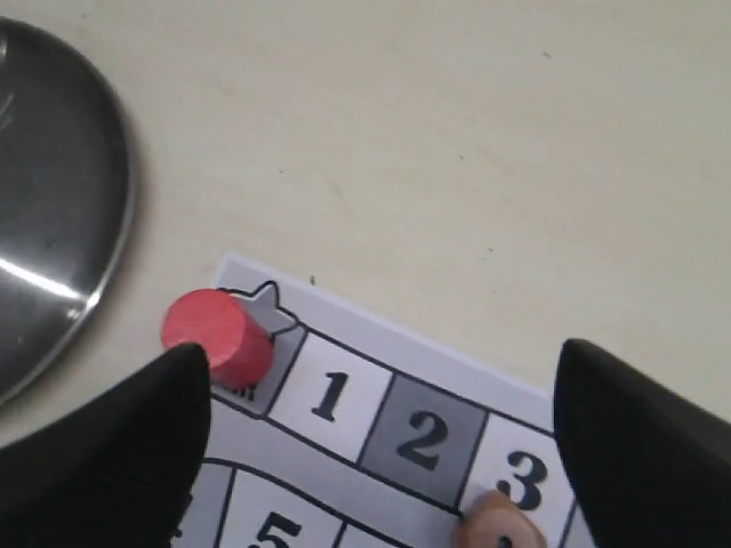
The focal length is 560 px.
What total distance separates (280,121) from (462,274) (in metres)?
0.136

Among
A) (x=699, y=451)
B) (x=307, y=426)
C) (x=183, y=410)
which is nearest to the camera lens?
(x=699, y=451)

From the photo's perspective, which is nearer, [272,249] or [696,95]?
[272,249]

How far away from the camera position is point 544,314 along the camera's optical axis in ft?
0.910

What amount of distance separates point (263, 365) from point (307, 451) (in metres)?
0.044

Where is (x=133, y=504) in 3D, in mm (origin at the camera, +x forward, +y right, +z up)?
(88, -36, -39)

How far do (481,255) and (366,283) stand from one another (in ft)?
0.201

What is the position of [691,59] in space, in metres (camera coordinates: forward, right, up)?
(0.327, 0.188, 0.110)

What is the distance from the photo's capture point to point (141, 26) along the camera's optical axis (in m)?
0.354

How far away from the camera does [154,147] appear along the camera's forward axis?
0.321m

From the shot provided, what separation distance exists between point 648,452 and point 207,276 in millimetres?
241

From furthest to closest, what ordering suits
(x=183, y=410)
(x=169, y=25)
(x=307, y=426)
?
1. (x=169, y=25)
2. (x=307, y=426)
3. (x=183, y=410)

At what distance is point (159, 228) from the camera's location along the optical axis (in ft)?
0.993

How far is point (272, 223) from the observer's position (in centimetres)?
30.1

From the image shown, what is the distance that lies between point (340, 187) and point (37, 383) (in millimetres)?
179

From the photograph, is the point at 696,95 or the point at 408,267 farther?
the point at 696,95

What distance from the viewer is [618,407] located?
0.093 m

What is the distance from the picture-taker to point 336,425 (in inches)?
10.33

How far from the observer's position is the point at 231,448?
26.0 cm

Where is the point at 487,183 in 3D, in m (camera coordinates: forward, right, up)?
(0.305, 0.066, 0.037)

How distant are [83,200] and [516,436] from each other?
251 millimetres

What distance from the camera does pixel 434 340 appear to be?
0.275 m

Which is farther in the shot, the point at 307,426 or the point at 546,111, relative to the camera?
the point at 546,111
